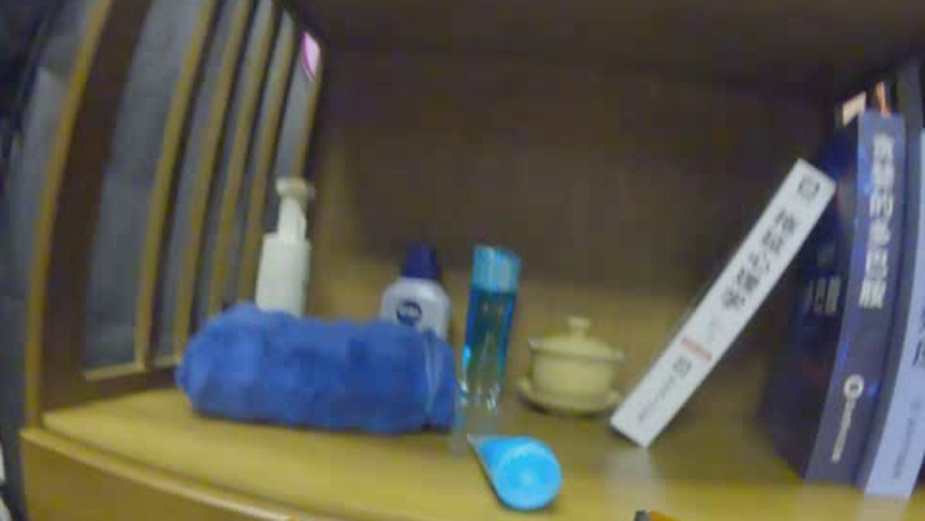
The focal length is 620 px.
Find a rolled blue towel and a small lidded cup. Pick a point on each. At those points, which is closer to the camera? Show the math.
Rolled blue towel: at (319, 369), depth ≈ 34.8 cm
Small lidded cup: at (573, 363), depth ≈ 47.5 cm
Compare the depths: 34.8 < 47.5
Closer to the camera: rolled blue towel
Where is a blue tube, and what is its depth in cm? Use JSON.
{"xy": [517, 470], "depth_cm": 26.4}
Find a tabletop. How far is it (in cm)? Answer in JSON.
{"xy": [773, 506], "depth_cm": 29.4}
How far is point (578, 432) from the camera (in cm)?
43.9
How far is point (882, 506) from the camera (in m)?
0.29
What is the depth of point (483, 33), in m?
0.53
